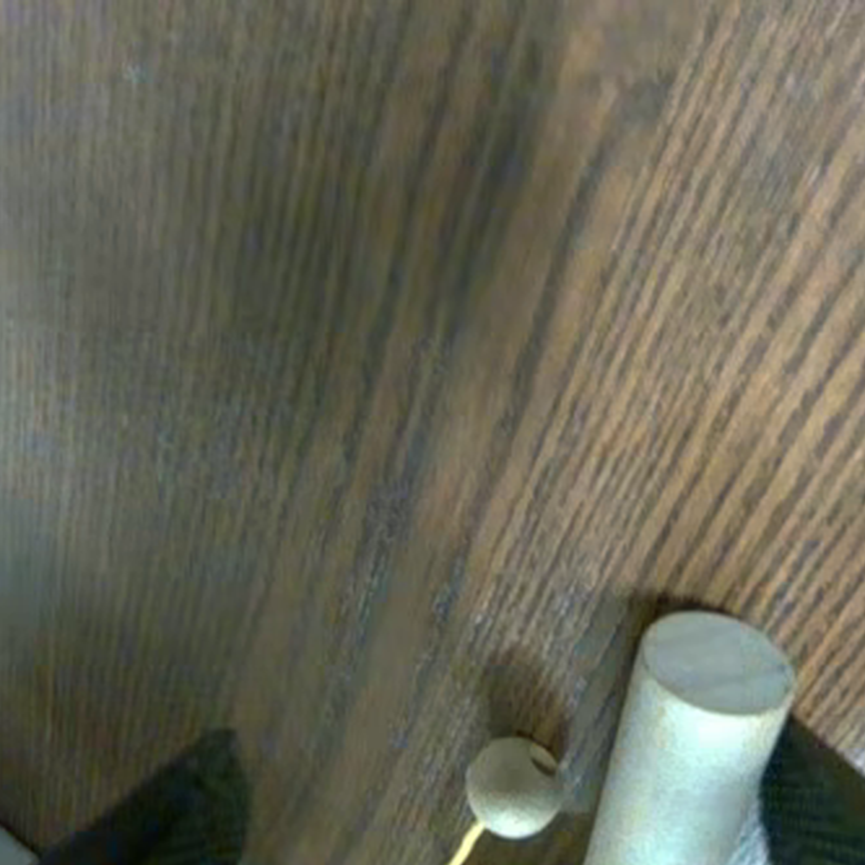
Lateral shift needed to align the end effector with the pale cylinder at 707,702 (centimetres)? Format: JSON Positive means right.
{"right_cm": 2.3}
